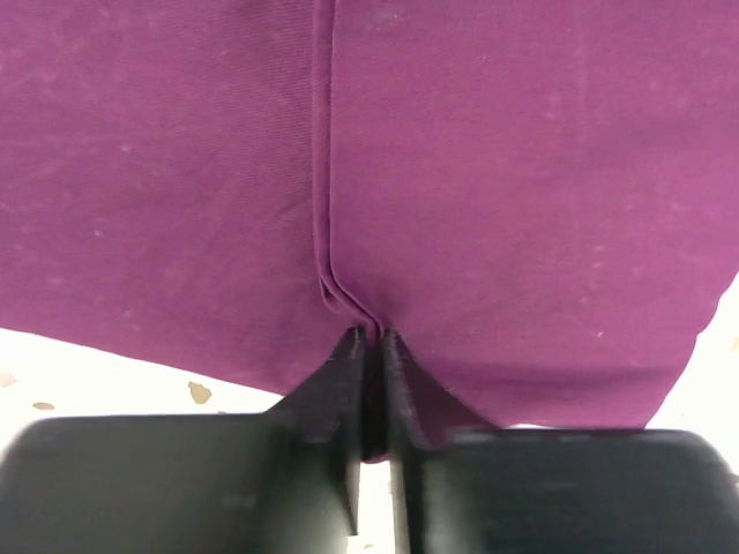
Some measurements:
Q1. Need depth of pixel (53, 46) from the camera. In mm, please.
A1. 111

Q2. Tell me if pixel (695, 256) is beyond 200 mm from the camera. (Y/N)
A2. N

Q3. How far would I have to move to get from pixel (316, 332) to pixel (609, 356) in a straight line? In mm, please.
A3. 103

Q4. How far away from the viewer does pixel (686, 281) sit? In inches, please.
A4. 5.9

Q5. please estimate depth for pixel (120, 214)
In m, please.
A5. 0.133

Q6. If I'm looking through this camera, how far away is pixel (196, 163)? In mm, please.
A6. 126

